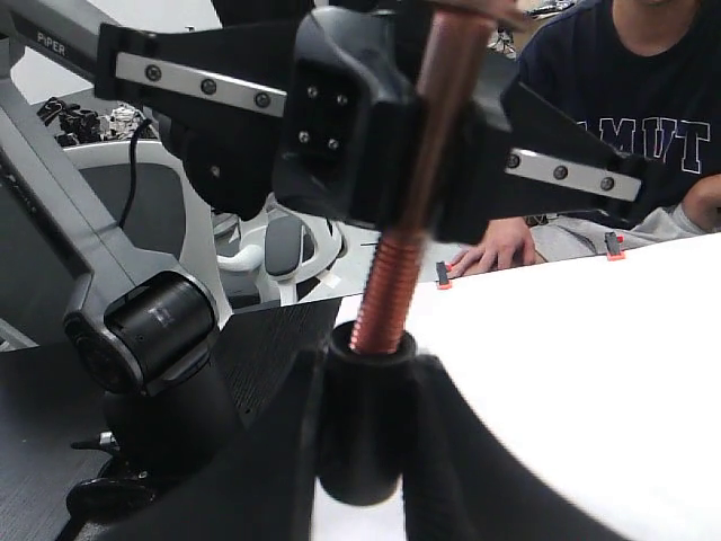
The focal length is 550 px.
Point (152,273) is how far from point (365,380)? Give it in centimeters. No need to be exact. 39 cm
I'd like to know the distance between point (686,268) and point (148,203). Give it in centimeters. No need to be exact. 73 cm
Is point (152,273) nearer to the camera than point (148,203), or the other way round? point (152,273)
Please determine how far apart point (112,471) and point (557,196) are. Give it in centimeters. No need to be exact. 47 cm
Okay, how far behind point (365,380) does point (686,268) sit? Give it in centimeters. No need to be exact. 47 cm
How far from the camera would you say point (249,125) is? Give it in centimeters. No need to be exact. 16 cm
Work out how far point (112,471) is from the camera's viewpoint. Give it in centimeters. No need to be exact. 48 cm
